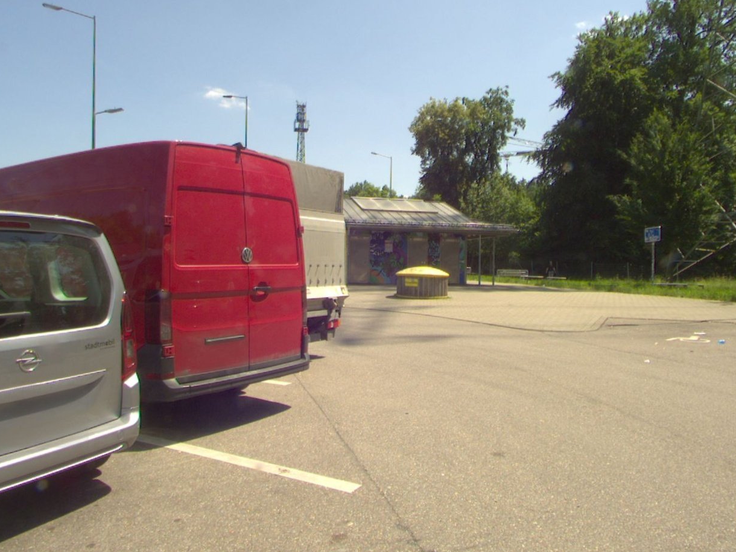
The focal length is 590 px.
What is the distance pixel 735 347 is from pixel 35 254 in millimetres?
11142

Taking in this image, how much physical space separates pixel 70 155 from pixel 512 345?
315 inches

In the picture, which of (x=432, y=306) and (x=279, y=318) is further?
(x=432, y=306)

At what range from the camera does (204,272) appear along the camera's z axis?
16.7 ft

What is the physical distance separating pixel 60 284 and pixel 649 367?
778 cm

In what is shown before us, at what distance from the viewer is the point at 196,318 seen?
5.04 m

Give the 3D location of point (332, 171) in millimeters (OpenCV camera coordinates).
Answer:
(-569, -1603, 9348)

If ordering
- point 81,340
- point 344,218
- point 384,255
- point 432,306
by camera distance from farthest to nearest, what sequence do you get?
point 384,255 > point 432,306 > point 344,218 > point 81,340

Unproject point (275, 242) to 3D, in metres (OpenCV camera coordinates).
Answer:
(-0.92, -0.32, 5.84)

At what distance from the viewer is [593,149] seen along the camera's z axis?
49116 millimetres

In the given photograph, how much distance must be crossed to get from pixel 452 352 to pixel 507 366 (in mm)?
1519

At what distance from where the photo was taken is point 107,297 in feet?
12.8

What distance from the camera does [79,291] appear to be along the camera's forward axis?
12.0 feet

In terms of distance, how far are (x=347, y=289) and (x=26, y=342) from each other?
21.5 feet

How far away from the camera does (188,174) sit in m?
5.01

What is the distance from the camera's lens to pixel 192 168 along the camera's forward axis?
505 centimetres

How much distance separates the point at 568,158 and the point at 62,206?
4939 centimetres

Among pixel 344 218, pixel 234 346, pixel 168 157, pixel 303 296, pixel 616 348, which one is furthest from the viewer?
pixel 616 348

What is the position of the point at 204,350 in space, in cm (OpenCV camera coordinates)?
(-142, 62, 510)

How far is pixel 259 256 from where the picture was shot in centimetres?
565

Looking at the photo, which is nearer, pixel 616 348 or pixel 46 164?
pixel 46 164

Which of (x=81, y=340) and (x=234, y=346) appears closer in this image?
(x=81, y=340)

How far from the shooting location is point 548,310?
17865mm
